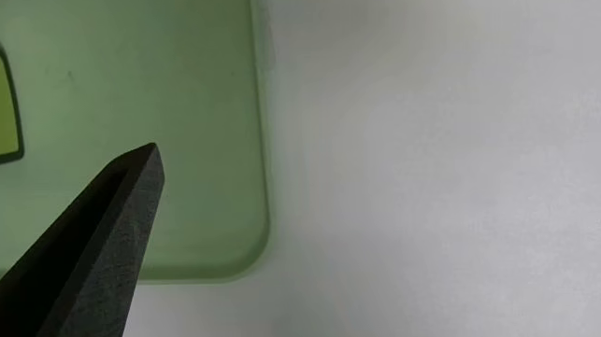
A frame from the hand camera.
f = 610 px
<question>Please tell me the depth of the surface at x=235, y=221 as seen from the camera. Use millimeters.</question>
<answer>332mm</answer>
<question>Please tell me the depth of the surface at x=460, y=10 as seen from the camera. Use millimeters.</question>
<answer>297mm</answer>
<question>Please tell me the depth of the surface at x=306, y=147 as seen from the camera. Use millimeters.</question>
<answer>321mm</answer>
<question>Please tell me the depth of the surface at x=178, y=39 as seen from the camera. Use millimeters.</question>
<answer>322mm</answer>
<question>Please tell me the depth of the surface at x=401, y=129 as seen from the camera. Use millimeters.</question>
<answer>311mm</answer>
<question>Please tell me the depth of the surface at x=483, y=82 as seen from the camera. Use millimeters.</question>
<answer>300mm</answer>
